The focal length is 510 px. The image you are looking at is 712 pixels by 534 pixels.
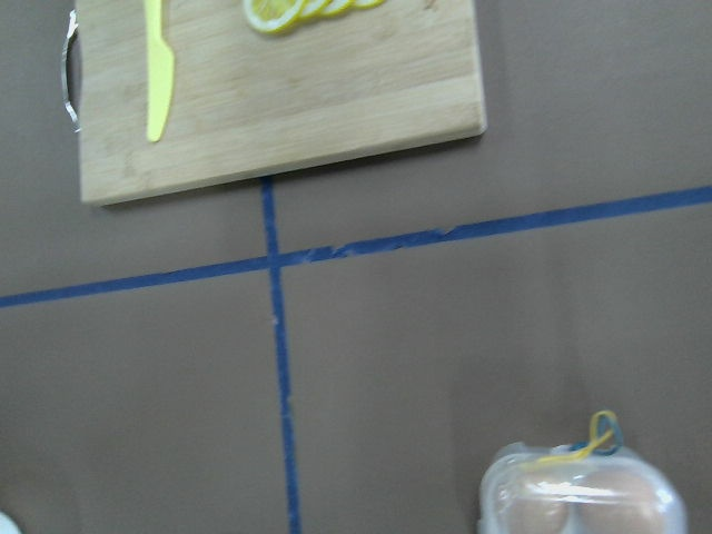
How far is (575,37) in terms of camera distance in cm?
33.9

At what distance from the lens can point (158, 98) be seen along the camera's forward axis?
417mm

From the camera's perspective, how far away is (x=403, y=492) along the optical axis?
0.360 m

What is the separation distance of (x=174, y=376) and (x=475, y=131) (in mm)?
301

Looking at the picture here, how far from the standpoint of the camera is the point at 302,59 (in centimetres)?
38.1

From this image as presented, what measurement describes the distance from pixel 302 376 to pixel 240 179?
16.0 cm

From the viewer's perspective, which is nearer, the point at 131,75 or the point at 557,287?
the point at 557,287

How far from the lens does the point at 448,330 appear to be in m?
0.356

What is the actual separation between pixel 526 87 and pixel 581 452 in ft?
0.775

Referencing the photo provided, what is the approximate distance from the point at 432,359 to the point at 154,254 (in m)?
0.245

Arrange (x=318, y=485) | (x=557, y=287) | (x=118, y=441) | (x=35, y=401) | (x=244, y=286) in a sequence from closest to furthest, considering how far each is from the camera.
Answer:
(x=557, y=287) < (x=318, y=485) < (x=244, y=286) < (x=118, y=441) < (x=35, y=401)

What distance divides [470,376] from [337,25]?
26.8cm

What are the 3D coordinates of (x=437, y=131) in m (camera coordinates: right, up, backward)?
(0.055, 0.091, -0.349)

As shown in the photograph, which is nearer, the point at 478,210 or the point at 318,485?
the point at 478,210

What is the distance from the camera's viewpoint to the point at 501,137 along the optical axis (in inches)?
13.79

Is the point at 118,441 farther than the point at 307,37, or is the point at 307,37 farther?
the point at 118,441

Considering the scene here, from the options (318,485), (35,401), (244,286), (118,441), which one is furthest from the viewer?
(35,401)

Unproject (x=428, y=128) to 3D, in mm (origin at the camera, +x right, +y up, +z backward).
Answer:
(49, 93, -351)

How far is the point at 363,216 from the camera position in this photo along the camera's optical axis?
1.238 feet

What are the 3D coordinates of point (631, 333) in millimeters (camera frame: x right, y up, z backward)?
(172, -43, -322)

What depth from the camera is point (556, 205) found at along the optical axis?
13.32 inches

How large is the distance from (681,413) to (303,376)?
0.818 feet

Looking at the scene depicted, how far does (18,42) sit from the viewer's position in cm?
48.7
